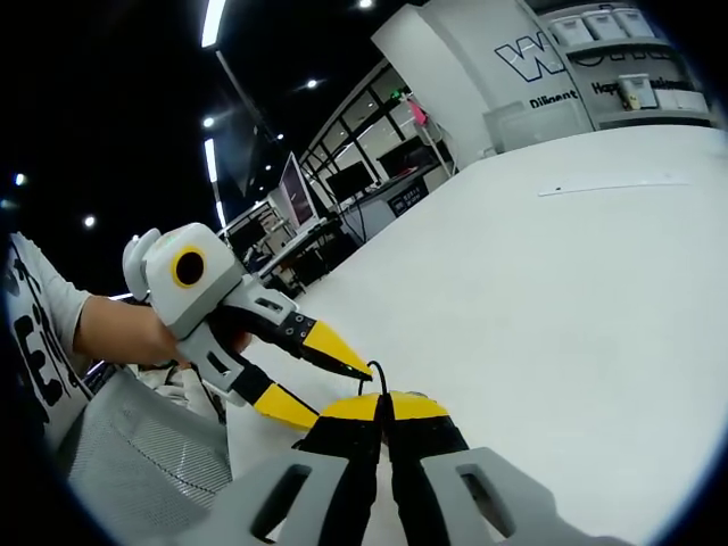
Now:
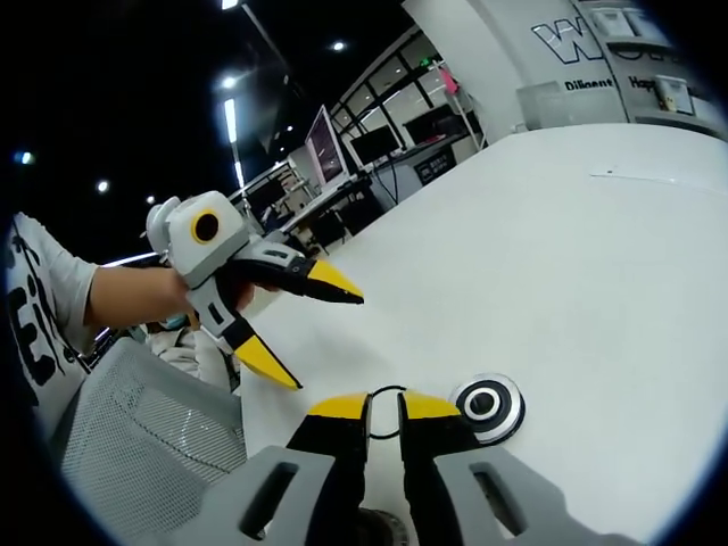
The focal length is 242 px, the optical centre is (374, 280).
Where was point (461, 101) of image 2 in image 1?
[430, 132]
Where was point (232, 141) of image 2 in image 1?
[213, 181]
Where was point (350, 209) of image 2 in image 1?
[327, 248]
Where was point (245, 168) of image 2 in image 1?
[226, 208]
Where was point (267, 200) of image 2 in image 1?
[249, 241]
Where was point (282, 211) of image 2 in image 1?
[264, 250]
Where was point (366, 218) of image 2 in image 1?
[342, 254]
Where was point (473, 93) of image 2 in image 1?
[441, 123]
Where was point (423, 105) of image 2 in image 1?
[395, 138]
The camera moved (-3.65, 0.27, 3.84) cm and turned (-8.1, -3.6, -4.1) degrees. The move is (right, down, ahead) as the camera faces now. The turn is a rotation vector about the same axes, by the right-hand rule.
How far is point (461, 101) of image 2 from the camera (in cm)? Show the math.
In image 1: (430, 132)
Lens distortion: too large to triangulate
Estimated depth ≈ 179.5 cm
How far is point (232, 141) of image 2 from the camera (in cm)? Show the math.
In image 1: (213, 181)
Lens distortion: too large to triangulate
Estimated depth ≈ 271.6 cm
